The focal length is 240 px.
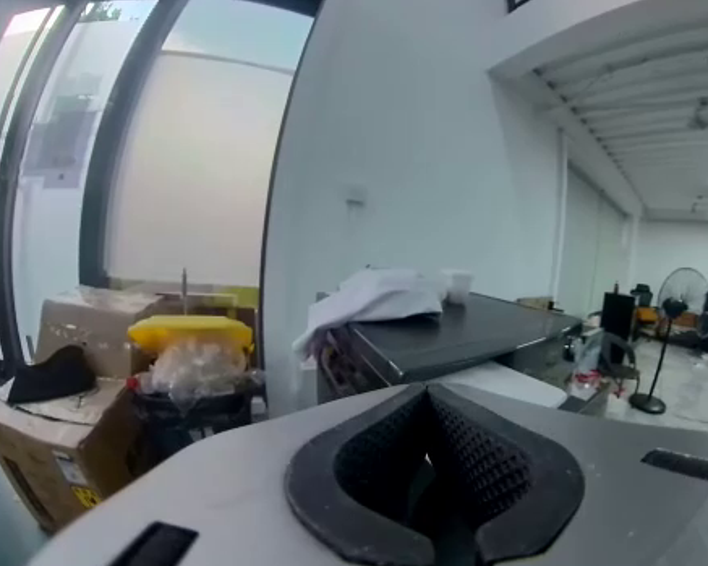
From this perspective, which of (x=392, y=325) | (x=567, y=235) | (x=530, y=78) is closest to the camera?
(x=392, y=325)

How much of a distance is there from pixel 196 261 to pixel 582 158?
147.66 inches

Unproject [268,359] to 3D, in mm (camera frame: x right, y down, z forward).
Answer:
(-406, 352, 1150)

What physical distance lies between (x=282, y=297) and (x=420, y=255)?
73.6 centimetres

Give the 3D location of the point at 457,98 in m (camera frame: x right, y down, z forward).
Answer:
(0.591, -1.172, 1.200)

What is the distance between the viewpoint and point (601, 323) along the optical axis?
78.61 inches

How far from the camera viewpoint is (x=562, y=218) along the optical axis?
5.594ft

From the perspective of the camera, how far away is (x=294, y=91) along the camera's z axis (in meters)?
0.97

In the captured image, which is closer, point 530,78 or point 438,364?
point 438,364

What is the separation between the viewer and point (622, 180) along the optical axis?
216.2 cm

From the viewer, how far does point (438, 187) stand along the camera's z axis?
1268 mm

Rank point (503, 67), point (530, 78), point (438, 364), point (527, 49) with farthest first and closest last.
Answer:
point (530, 78) → point (503, 67) → point (527, 49) → point (438, 364)

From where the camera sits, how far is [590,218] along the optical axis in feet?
7.45

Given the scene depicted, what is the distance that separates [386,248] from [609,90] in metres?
2.42

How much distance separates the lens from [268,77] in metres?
1.18

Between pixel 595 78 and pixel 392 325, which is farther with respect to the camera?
pixel 595 78

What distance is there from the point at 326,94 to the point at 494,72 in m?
1.29

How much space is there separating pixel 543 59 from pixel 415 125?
1.07 m

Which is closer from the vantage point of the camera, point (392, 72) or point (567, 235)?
point (392, 72)

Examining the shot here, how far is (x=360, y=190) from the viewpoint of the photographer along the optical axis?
114.5cm

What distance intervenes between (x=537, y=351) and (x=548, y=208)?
6.655ft

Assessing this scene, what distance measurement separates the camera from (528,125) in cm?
142.8

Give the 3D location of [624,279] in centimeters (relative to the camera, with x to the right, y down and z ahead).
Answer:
(547.1, 4.2, 312.2)
